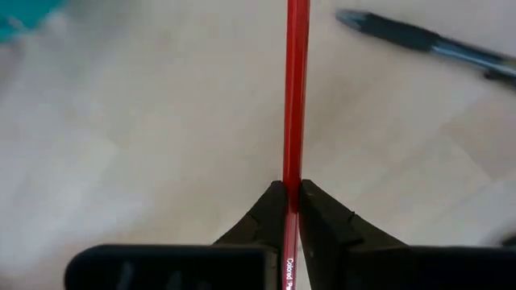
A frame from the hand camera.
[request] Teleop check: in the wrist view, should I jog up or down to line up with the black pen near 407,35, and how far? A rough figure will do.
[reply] 6 centimetres up
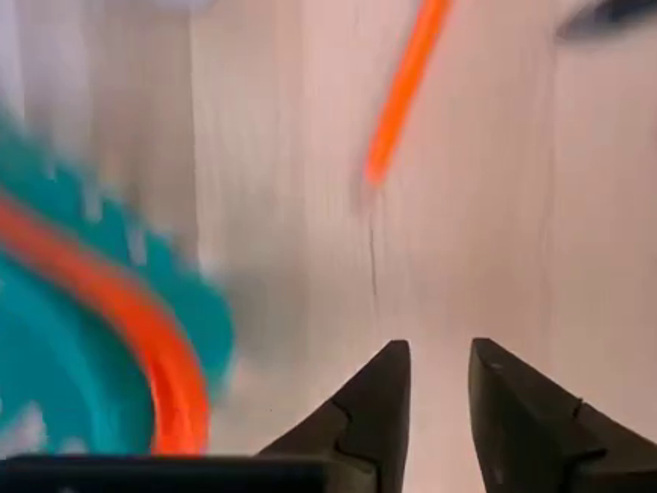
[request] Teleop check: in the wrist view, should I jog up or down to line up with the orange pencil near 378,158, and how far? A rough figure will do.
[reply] 3 centimetres up
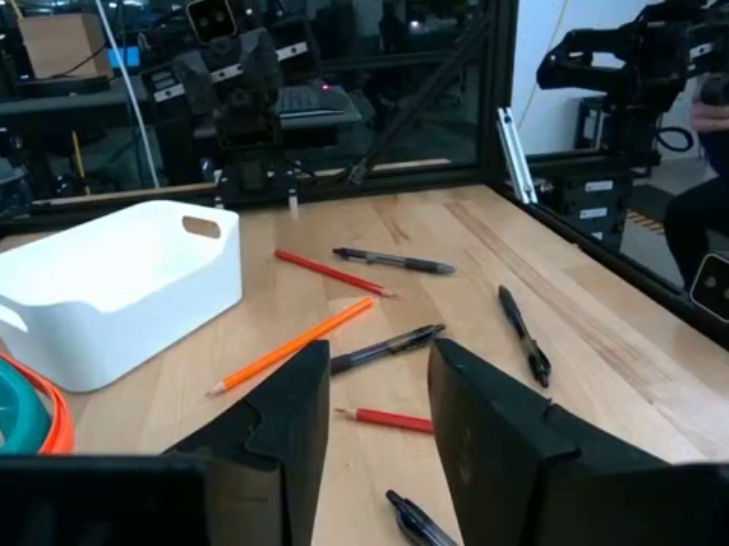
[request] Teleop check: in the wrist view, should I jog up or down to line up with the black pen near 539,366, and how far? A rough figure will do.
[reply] 12 centimetres down
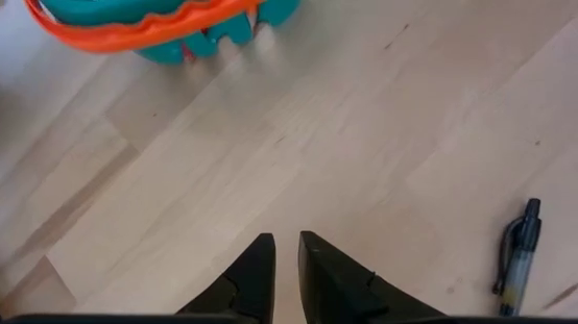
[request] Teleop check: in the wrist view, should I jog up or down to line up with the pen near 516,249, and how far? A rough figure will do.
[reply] 3 centimetres down
